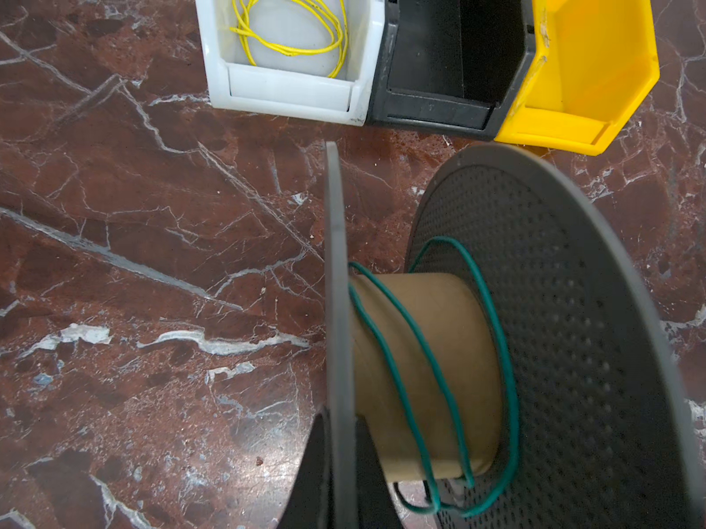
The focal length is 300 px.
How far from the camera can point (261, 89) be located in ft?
0.718

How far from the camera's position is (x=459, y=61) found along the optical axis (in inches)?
12.08

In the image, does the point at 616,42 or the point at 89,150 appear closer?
the point at 89,150

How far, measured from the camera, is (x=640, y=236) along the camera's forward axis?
1.113ft

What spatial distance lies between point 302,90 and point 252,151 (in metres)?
0.064

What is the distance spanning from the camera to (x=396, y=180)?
279 mm

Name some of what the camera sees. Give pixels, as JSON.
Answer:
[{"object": "dark grey perforated spool", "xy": [562, 343]}, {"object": "brown cardboard core", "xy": [461, 357]}]

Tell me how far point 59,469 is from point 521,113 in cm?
43.5

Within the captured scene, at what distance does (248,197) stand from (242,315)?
0.092 meters

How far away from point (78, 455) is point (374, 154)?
314 mm

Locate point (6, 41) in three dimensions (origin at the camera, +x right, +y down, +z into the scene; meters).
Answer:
(-0.267, -0.161, 0.217)

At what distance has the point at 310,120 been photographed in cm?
26.6

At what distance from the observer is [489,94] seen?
26.7cm

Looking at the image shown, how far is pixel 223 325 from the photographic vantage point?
230 mm

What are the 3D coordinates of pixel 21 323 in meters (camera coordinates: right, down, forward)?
(-0.233, 0.039, 0.200)

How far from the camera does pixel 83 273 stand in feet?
0.696

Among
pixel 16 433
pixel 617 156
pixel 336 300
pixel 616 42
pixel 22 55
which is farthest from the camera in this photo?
pixel 617 156

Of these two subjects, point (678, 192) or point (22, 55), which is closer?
point (22, 55)
